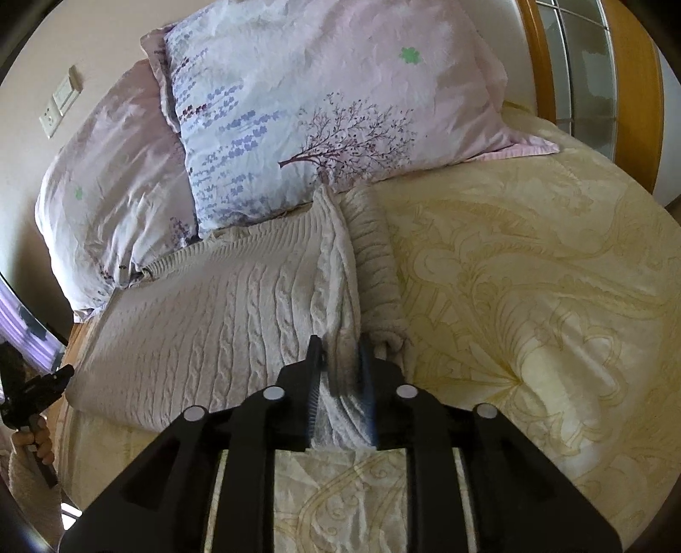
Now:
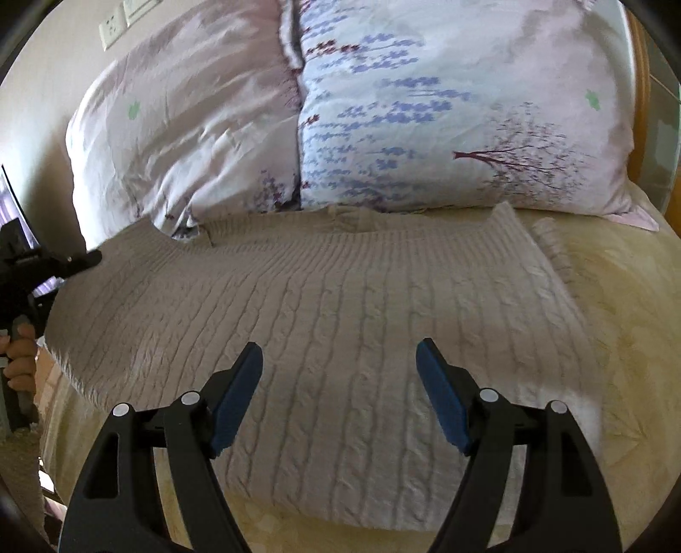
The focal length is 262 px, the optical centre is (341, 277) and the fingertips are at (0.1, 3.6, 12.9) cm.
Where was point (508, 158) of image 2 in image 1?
[324, 148]
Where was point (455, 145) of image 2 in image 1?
[278, 158]
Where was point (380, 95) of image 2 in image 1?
[221, 140]
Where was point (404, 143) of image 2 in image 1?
[244, 170]
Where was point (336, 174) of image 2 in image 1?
[210, 208]
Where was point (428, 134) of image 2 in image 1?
[257, 157]
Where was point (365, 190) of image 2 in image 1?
[231, 213]
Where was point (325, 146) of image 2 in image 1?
[199, 190]
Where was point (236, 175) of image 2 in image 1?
[155, 226]
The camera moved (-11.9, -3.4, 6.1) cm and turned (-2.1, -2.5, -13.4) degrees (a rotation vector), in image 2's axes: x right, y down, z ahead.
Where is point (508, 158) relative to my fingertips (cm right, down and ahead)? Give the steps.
In image 1: (324, 148)
Lens distortion: too large to triangulate
Estimated depth ≈ 17.4 cm
Right of the camera ≈ 14.3 cm
Down from the camera ≈ -10.2 cm
From the fingertips = (right, down, depth) − fingertips = (14.3, -10.2, 17.4) − (0.1, 3.6, 12.9) = (14.2, -13.8, 4.5) cm
Would the fingertips close on that exact spot? no
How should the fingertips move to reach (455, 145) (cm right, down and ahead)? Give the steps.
In image 1: (278, 158)
Lens distortion: too large to triangulate
Estimated depth ≈ 18.4 cm
Right of the camera ≈ 9.5 cm
Down from the camera ≈ -11.0 cm
From the fingertips = (right, down, depth) − fingertips = (9.5, -11.0, 18.4) − (0.1, 3.6, 12.9) = (9.4, -14.6, 5.5) cm
Would the fingertips close on that exact spot? no
